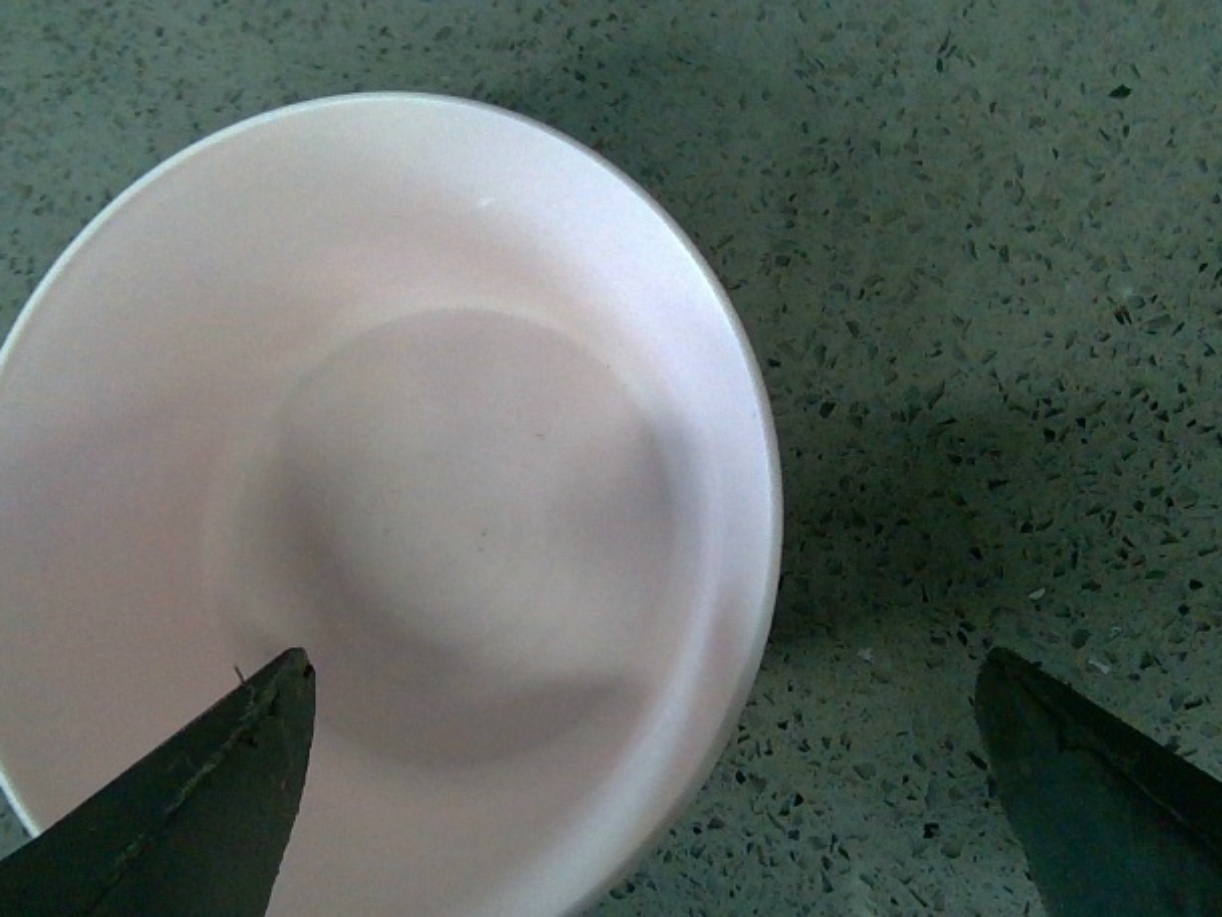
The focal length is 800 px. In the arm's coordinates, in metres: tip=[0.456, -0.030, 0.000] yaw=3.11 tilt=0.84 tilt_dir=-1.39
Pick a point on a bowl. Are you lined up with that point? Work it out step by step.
Bowl: pixel (380, 391)
Spot straight below the gripper: (671, 686)
Offset right in the image ≈ -0.053 m
Offset up in the image ≈ 0.053 m
Image right, in the arm's axes = (cos(yaw), sin(yaw)) = (cos(3.11), sin(3.11)) = (-1.000, 0.032)
Image up, in the arm's axes = (-sin(yaw), cos(yaw)) = (-0.032, -1.000)
Move = offset right * image right + offset up * image up = -0.053 * (-1.000, 0.032) + 0.053 * (-0.032, -1.000) = (0.051, -0.055) m
Goal = tip + move = (0.456, -0.030) + (0.051, -0.055) = (0.507, -0.085) m
Length of the move = sqrt(0.051^2 + (-0.055)^2) = 0.075 m
Lined up (within 0.02 m)? 0.075 >= 0.02, so no
